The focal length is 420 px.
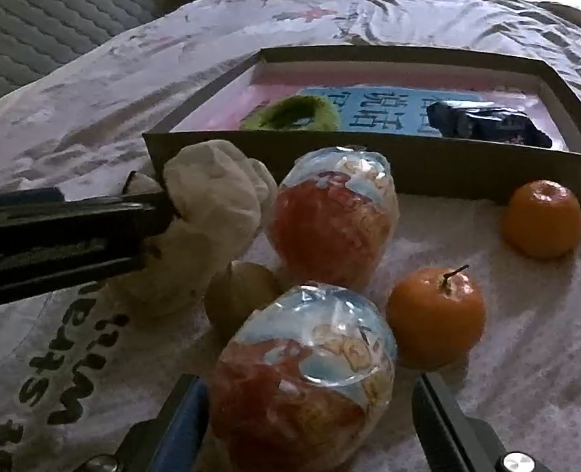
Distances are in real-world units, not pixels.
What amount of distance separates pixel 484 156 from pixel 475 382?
123mm

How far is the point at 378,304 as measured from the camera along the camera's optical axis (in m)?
0.169

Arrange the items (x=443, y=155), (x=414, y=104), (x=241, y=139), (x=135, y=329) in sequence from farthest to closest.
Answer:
(x=414, y=104), (x=241, y=139), (x=443, y=155), (x=135, y=329)

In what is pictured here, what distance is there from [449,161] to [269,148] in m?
0.103

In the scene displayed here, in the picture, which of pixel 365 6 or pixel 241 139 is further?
pixel 365 6

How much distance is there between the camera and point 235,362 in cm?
10.4

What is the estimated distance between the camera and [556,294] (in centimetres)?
15.7

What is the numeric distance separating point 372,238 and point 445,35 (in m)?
0.492

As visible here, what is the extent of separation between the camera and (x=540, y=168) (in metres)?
0.196

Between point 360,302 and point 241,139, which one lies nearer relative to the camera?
point 360,302

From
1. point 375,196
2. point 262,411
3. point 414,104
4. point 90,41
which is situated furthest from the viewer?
point 90,41

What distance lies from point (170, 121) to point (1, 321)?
0.605ft

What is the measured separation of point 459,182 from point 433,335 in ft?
0.374

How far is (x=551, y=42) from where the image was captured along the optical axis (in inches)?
19.14

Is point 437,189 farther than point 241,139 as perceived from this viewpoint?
No

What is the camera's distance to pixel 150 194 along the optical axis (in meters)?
0.171

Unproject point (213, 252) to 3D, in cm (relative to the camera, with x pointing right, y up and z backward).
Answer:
(-3.2, -0.6, -17.4)

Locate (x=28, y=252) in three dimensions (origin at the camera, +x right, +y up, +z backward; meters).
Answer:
(-0.065, -0.003, -0.089)

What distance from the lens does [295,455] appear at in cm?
9.6

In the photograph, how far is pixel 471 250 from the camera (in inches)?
7.34

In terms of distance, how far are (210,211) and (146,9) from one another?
44.57 inches

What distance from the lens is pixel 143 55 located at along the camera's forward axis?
23.84 inches

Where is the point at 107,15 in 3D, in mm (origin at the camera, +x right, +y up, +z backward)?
(-470, 572, -898)
